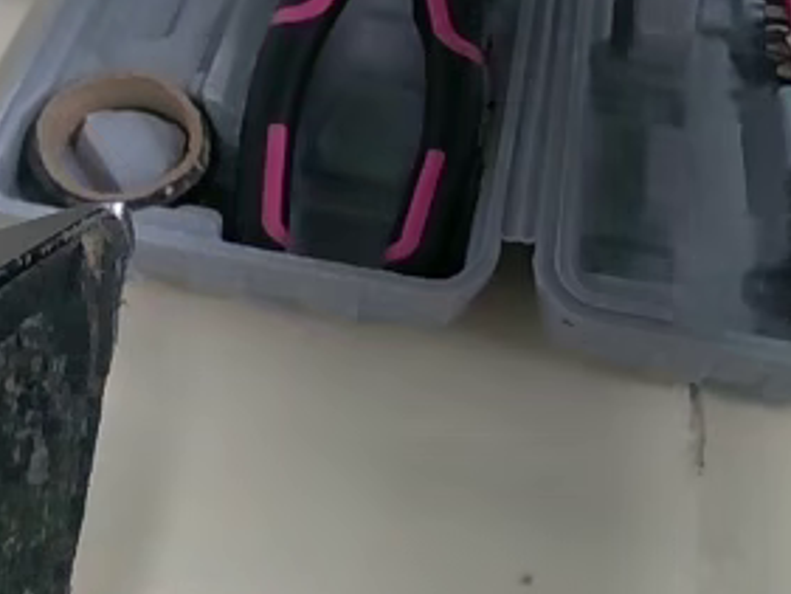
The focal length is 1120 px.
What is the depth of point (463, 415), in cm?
22.7
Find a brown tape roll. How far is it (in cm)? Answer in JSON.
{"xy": [105, 94], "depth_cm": 26.0}
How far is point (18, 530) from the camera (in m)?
0.073
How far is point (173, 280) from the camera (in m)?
0.239
